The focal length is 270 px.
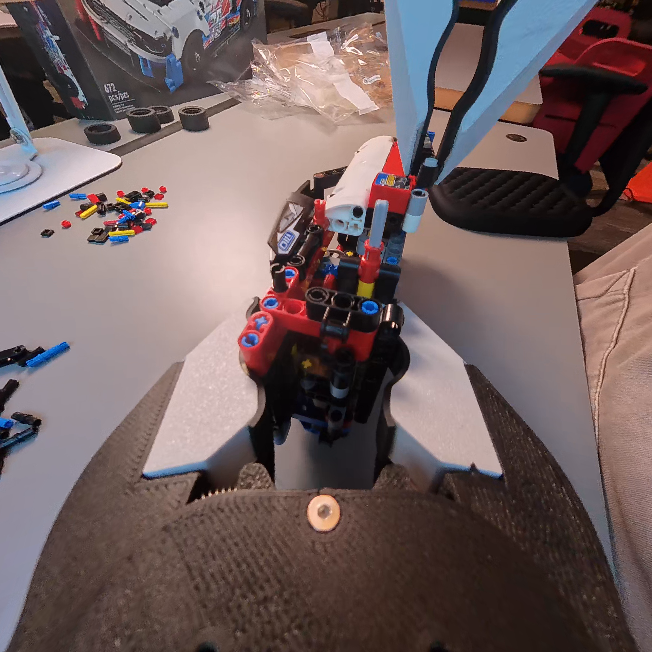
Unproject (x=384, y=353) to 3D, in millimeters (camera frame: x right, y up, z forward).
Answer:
(21, -10, 100)

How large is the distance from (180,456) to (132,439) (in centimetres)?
1.4

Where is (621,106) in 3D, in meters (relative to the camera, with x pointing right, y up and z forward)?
(0.811, 0.602, 0.750)

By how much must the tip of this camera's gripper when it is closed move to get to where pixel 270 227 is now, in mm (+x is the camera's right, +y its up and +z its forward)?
(-62, 94, 150)

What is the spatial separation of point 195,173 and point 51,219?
6.62 inches

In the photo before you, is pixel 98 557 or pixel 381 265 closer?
pixel 98 557

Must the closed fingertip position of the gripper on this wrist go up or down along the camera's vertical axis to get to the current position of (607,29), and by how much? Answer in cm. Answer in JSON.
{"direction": "up", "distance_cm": 99.4}

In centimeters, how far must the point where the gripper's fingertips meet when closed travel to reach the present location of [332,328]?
7.3

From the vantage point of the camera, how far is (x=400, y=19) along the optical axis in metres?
0.09

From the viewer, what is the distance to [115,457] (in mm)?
63

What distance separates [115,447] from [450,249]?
0.32 metres

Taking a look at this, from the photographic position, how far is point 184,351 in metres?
0.20

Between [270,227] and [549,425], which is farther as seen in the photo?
[270,227]

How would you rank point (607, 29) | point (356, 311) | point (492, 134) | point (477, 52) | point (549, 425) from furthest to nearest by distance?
point (607, 29)
point (477, 52)
point (492, 134)
point (549, 425)
point (356, 311)

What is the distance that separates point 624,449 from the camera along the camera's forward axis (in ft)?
0.53

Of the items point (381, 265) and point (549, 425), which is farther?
point (549, 425)

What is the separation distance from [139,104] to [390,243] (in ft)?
2.00

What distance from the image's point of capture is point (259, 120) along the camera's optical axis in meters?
0.49

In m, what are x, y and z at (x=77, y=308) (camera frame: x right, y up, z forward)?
(-0.203, 0.015, 0.223)

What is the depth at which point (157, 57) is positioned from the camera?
46.3 centimetres

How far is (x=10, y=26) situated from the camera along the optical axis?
0.99m

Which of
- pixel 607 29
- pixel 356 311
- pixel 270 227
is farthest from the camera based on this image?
pixel 607 29

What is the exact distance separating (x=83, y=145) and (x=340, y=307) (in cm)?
54.5

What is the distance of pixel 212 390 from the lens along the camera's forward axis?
0.263 feet

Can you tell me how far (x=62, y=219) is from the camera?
293mm

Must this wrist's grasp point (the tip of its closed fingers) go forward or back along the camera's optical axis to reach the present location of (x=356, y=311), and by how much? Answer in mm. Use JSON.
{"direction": "back", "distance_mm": 70}

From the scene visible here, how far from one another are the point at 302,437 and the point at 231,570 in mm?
132
